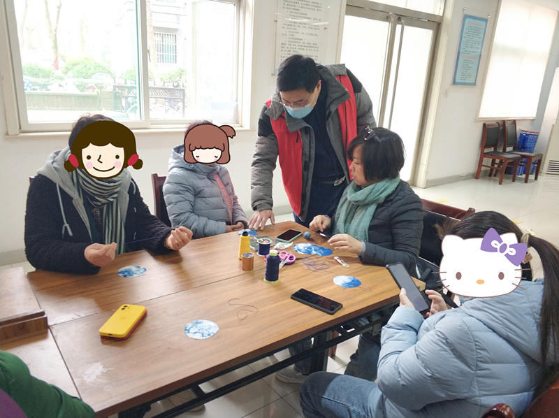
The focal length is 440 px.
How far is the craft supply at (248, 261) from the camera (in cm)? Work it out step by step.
Edges: (247, 252), (247, 271)
Physical size: about 7.1 cm
Size in the image = 271 - 252 = 19 px
Depth = focal length * physical size / size in the image = 440 * 7.1 / 19 = 164.4 cm
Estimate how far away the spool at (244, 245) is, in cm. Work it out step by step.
Edges: (243, 231), (241, 259)
Physical size: about 11.5 cm
Size in the image = sqrt((243 - 241)^2 + (259 - 231)^2) = 28 px
Depth = focal length * physical size / size in the image = 440 * 11.5 / 28 = 180.7 cm
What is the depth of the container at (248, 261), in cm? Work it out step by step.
Edges: (247, 252), (247, 271)
Physical size: about 7.1 cm
Size in the image = 271 - 252 = 19 px
Depth = focal length * physical size / size in the image = 440 * 7.1 / 19 = 164.4 cm
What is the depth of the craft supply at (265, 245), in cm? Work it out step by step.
Edges: (263, 237), (263, 256)
Physical size: about 7.8 cm
Size in the image = 256 - 237 = 19 px
Depth = focal length * physical size / size in the image = 440 * 7.8 / 19 = 180.6 cm
